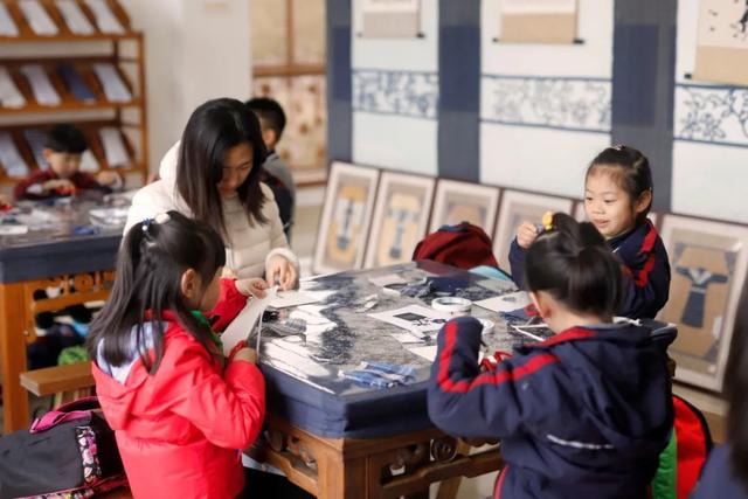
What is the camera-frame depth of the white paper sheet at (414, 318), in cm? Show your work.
Edge pixels: (368, 314), (450, 317)
Real size across the line of sight ≈ 21.8 cm
Apparent size = √((450 − 368)² + (317 − 314)²) = 82 px
Focal length ≈ 1130 px
Distance = focal length × real size ÷ apparent size = 1130 × 21.8 ÷ 82 = 300.4 cm
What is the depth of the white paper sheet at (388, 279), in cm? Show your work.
Edge pixels: (371, 283), (404, 278)
Real size across the line of sight ≈ 10.1 cm
Apparent size = √((404 − 371)² + (283 − 278)²) = 33 px
Distance = focal length × real size ÷ apparent size = 1130 × 10.1 ÷ 33 = 345.8 cm
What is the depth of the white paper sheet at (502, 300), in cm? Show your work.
Edge pixels: (476, 305), (527, 293)
Real size across the line of sight ≈ 14.8 cm
Apparent size = √((527 − 476)² + (305 − 293)²) = 52 px
Distance = focal length × real size ÷ apparent size = 1130 × 14.8 ÷ 52 = 321.6 cm
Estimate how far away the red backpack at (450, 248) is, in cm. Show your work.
Edge pixels: (412, 256), (495, 256)
Real size across the line of sight ≈ 28.6 cm
Apparent size = 495 − 412 = 83 px
Distance = focal length × real size ÷ apparent size = 1130 × 28.6 ÷ 83 = 389.4 cm
